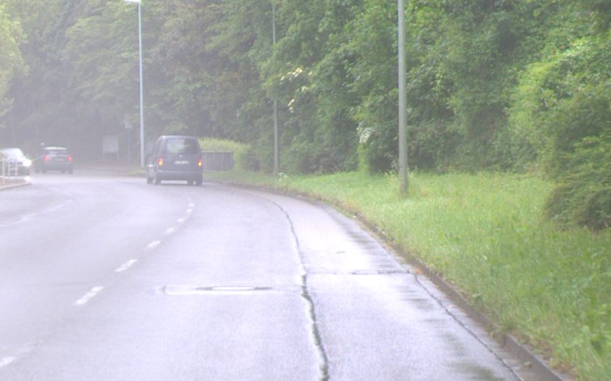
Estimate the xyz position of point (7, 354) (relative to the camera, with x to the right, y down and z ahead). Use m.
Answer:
(-2.02, 1.11, 16.28)

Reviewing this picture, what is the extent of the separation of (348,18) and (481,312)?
52.0 metres

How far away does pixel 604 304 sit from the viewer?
17.1 metres

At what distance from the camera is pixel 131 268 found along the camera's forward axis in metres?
26.4

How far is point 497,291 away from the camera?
66.4ft

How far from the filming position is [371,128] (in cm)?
7832

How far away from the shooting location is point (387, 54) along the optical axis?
7628 cm

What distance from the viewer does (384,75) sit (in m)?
67.7

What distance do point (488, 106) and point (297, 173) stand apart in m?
19.5

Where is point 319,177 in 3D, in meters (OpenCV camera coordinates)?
(0.43, -0.40, 72.99)

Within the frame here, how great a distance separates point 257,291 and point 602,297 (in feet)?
20.8

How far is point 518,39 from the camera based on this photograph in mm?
58943

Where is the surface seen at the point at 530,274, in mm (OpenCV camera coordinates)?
(1902, 703, 20220)

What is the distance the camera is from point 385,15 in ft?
222

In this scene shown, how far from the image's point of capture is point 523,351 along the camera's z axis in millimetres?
16824

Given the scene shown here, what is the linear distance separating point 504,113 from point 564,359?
1742 inches
